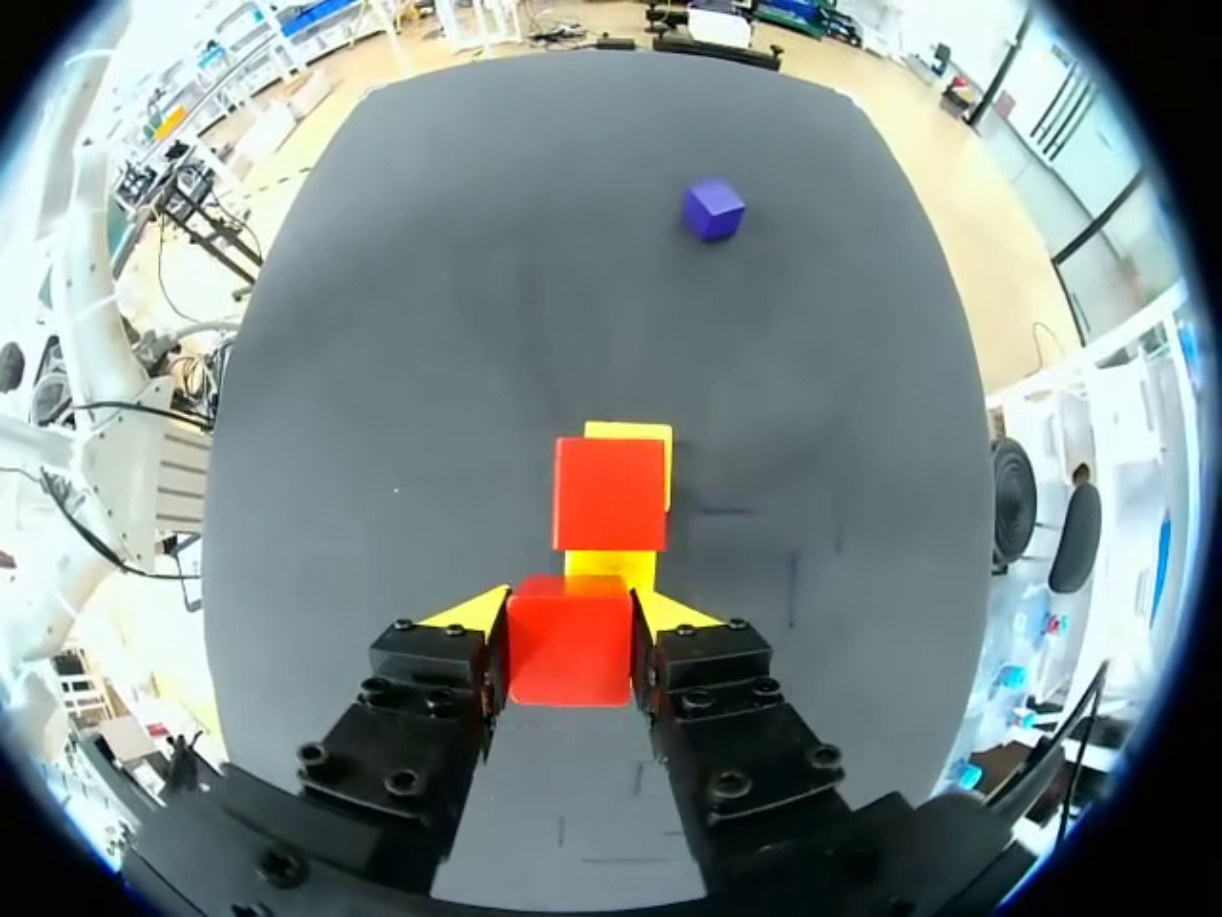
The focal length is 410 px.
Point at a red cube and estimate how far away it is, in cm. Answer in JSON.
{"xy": [613, 495], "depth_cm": 10.6}
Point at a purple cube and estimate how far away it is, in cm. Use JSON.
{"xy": [715, 209], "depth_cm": 22.4}
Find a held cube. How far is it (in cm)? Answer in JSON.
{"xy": [568, 646], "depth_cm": 8.9}
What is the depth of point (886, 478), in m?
0.21
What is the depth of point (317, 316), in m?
0.26
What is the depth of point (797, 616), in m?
0.20
